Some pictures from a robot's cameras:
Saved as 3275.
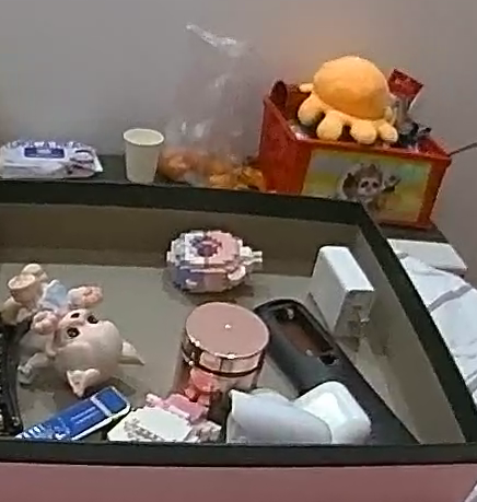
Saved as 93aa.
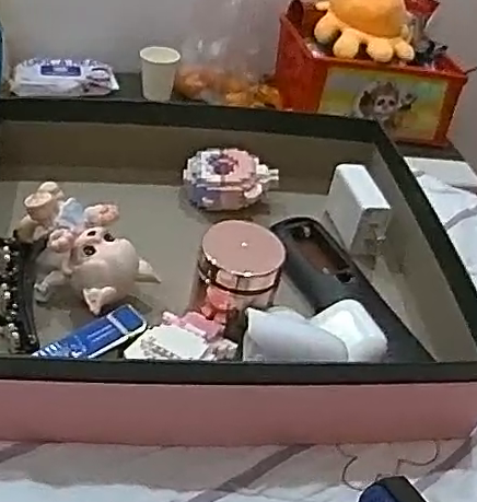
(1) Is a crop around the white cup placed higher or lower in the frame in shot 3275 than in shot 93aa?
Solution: Lower
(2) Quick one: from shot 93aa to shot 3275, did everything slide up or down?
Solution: Down
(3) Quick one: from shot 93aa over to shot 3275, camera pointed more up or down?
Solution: Up
